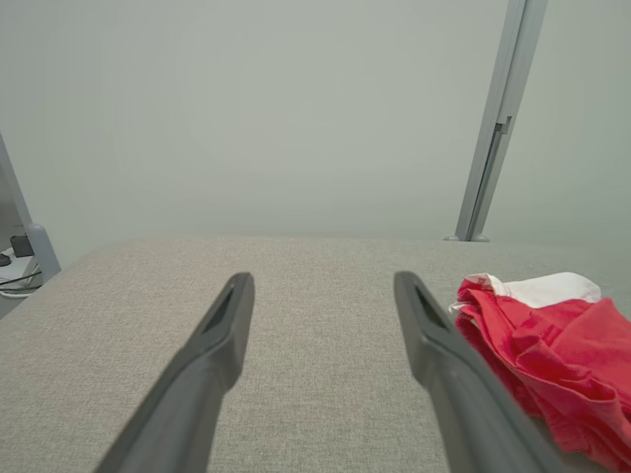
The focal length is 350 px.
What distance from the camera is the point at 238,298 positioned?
0.283 ft

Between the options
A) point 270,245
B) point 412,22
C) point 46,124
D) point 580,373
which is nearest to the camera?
point 580,373

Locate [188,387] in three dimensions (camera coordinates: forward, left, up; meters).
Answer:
(0.064, 0.023, -0.028)

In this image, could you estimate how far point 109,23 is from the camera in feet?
2.090

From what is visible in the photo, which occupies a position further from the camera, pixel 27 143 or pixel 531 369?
pixel 27 143

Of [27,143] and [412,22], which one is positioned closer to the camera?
[412,22]

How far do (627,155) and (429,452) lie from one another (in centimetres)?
83.4

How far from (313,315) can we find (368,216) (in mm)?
492

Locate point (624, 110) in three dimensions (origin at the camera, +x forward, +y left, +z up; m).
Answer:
(0.674, -0.622, 0.256)

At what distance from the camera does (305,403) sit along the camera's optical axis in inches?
9.64

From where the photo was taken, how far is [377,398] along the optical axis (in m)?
0.247

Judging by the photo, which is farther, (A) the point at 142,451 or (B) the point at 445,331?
(B) the point at 445,331

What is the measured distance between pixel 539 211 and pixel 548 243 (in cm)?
8.5

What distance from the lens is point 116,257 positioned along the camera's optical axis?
0.459 m

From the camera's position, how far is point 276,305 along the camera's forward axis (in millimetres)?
348

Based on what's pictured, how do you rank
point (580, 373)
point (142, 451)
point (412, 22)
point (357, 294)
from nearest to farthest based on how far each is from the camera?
point (142, 451) → point (580, 373) → point (357, 294) → point (412, 22)

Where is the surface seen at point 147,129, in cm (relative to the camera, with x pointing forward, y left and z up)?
(72.2, 33.3, 21.2)

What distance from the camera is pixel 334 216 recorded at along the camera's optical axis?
0.795 m

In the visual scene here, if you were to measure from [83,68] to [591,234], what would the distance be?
1131 mm

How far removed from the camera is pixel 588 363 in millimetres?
208

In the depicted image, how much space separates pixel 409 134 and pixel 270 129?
278mm

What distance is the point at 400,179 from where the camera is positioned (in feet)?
2.480

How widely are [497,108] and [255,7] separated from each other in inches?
19.31
